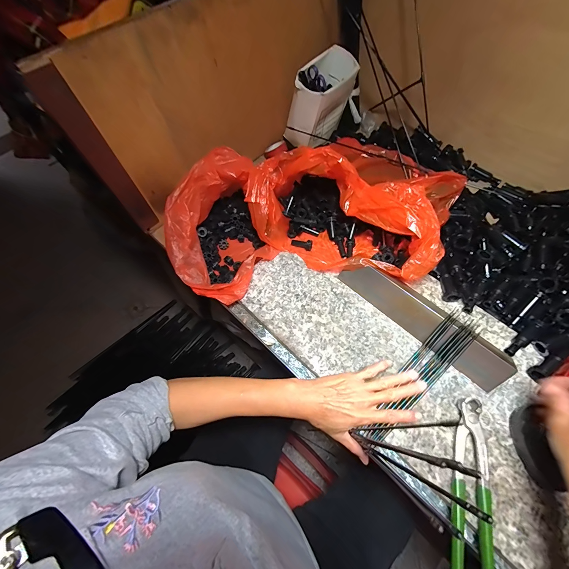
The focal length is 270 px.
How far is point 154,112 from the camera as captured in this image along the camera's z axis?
0.434 meters

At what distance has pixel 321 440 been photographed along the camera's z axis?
1014mm

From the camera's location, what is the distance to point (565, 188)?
0.513 m

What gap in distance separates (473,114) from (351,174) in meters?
0.349

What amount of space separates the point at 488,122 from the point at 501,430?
56.0 centimetres

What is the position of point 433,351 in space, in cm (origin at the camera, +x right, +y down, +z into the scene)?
(21.3, 9.6, 38.9)

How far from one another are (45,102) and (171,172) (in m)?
0.191

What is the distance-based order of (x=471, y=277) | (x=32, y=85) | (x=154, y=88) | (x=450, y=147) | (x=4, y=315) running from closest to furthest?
(x=32, y=85) < (x=154, y=88) < (x=471, y=277) < (x=450, y=147) < (x=4, y=315)

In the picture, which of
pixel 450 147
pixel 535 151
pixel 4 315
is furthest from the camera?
pixel 4 315

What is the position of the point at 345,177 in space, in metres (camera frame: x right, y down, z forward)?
(0.097, -0.170, 0.434)

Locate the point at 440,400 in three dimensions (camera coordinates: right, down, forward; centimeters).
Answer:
(21.6, 16.2, 38.0)

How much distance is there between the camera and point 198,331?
1.209m

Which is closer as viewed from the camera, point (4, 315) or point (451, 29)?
point (451, 29)

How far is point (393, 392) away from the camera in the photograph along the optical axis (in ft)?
1.169

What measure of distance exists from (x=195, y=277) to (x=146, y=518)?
335 millimetres

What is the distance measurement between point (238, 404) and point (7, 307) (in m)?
1.710

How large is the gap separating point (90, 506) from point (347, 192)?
472 mm

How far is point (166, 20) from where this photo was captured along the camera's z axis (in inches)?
14.51

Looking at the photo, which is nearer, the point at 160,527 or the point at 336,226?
the point at 160,527

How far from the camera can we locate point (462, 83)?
53.7cm

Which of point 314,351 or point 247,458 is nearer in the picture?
point 314,351

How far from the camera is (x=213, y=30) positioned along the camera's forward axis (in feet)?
1.389

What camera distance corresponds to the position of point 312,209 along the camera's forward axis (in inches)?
20.35
